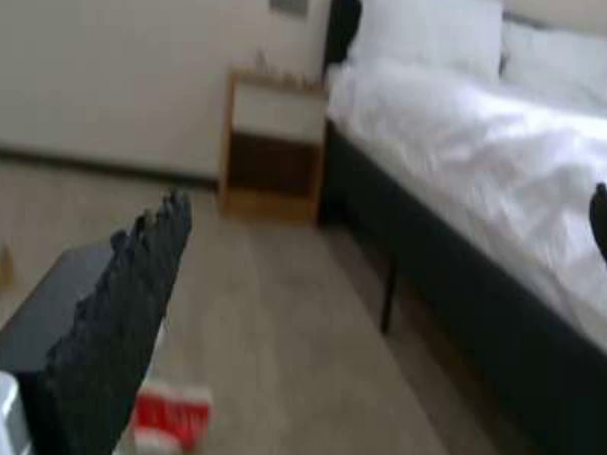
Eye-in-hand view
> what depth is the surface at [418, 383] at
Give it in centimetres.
123.2 cm or so.
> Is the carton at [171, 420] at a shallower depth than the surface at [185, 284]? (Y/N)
Y
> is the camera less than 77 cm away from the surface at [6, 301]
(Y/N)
N
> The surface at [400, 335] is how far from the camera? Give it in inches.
The camera is 56.5 in from the surface at [400, 335].
